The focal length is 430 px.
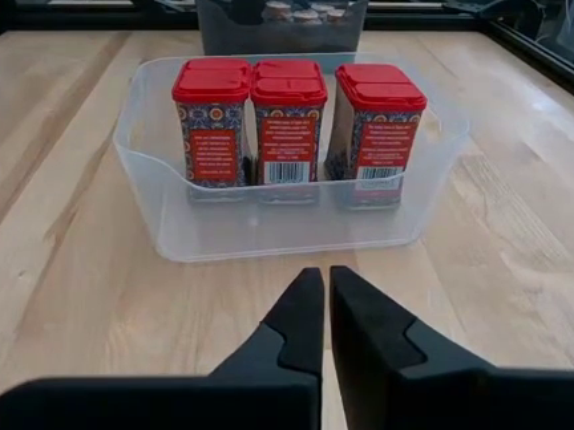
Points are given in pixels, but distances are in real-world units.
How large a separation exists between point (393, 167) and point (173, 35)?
0.472m

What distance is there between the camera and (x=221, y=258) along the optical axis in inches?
10.58

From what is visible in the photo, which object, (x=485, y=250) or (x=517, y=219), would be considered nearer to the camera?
(x=485, y=250)

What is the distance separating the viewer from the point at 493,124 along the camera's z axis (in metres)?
0.428

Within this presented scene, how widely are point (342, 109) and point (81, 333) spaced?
20.7cm

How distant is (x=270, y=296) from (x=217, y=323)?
34 millimetres

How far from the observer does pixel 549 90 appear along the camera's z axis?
19.62 inches

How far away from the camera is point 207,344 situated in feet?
0.724

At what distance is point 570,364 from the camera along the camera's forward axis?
0.723ft

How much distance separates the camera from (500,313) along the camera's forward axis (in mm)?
244

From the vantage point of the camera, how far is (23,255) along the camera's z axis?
0.864ft

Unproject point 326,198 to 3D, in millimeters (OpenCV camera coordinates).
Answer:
(23, -10, 254)

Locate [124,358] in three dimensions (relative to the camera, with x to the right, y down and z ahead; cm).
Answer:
(-8.1, 7.1, 21.2)

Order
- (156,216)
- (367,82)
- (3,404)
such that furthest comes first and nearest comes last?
(367,82), (156,216), (3,404)

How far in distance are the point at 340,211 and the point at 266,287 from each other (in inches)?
2.51

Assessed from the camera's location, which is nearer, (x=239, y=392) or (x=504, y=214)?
(x=239, y=392)

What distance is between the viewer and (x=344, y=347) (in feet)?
0.276

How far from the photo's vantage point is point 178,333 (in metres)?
0.225

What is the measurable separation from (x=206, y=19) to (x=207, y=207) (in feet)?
1.101

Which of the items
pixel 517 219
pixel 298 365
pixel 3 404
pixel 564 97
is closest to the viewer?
pixel 3 404

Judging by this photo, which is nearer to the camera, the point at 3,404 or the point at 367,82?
the point at 3,404

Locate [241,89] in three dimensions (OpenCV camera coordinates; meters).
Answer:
(-0.028, -0.076, 0.260)

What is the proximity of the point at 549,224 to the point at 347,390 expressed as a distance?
0.286 metres
